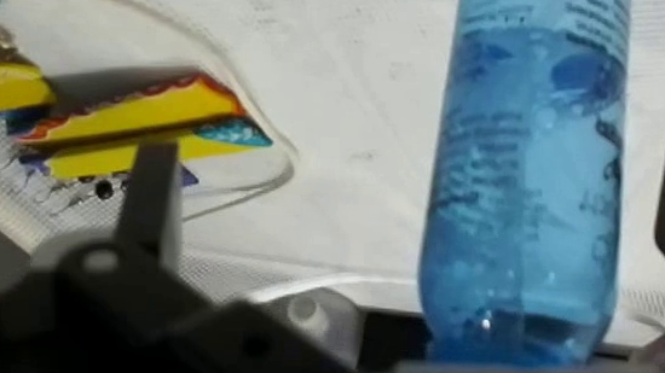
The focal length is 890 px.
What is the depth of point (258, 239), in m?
0.392
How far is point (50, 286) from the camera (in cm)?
11.4
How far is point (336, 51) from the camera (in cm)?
23.8
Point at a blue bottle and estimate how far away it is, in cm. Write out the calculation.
Location: (533, 117)
Edge pixels: (441, 118), (622, 128)
Apparent size = √((622 - 441)² + (128 - 118)²) = 181 px
Actual size ≈ 3.0 cm
Distance = focal length × actual size / apparent size = 890 × 3.0 / 181 = 14.8 cm
